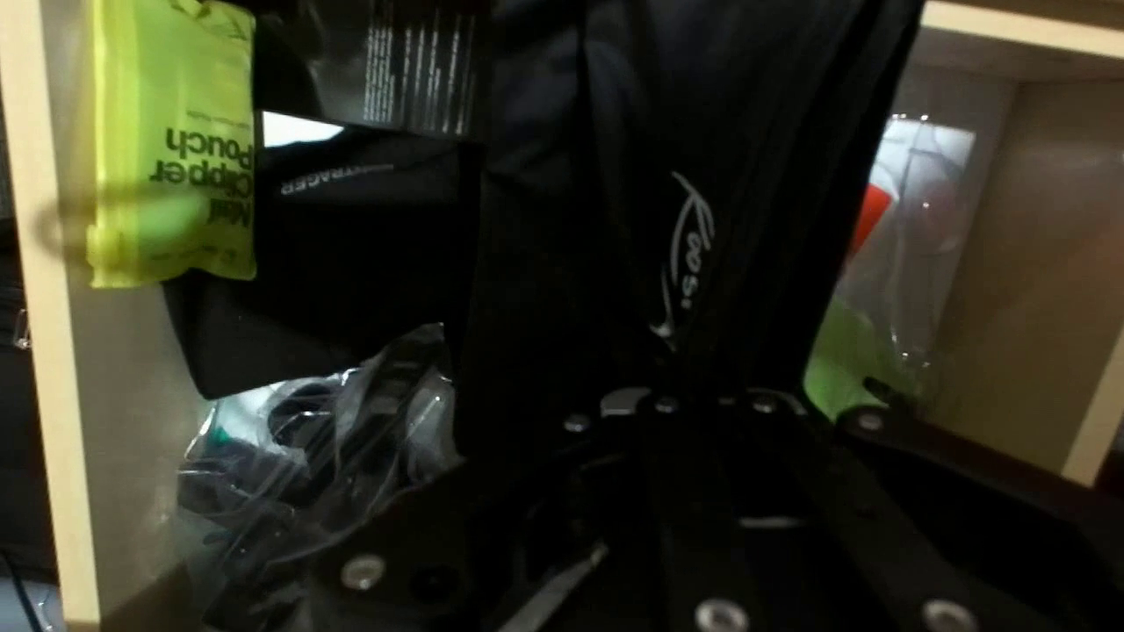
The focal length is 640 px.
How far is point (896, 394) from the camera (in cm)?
26.9
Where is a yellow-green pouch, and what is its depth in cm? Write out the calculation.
Position in the image: (175, 159)
Opposite edges: (93, 144), (255, 144)
Apparent size = 255 − 93 = 162 px
Physical size ≈ 5.0 cm
Depth = focal length × physical size ÷ apparent size = 640 × 5.0 ÷ 162 = 19.8 cm
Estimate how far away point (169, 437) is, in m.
0.244
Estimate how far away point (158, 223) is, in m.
0.197
